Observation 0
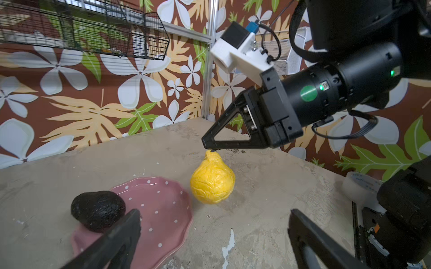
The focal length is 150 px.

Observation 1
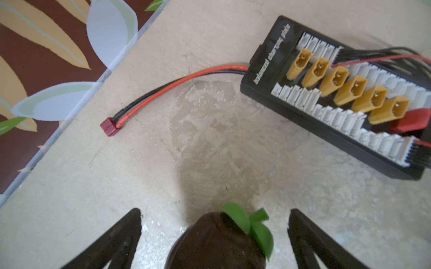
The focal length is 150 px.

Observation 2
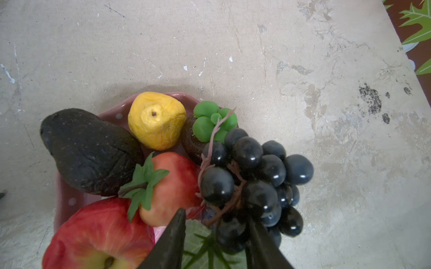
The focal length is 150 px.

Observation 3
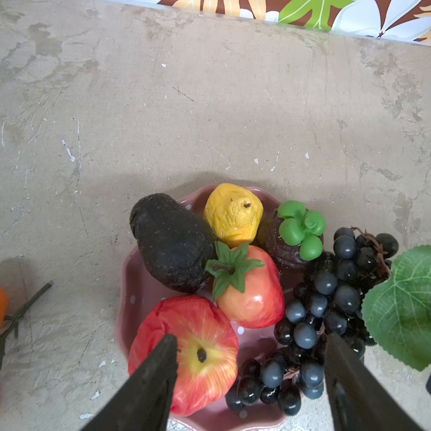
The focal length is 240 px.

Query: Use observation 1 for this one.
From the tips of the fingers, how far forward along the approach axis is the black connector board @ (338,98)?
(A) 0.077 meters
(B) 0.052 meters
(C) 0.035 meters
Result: (B) 0.052 meters
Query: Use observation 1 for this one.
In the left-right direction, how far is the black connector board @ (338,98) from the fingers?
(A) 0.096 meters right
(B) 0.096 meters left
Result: (A) 0.096 meters right
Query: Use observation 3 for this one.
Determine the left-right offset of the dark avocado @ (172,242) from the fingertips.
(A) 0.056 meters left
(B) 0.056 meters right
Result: (A) 0.056 meters left
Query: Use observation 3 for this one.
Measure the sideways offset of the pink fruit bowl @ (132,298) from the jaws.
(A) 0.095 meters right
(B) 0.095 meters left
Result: (B) 0.095 meters left
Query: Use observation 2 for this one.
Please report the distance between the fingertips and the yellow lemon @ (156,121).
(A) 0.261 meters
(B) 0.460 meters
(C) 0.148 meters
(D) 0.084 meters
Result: (D) 0.084 meters
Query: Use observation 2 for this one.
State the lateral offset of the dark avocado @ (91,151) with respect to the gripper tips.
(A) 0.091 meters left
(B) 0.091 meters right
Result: (A) 0.091 meters left
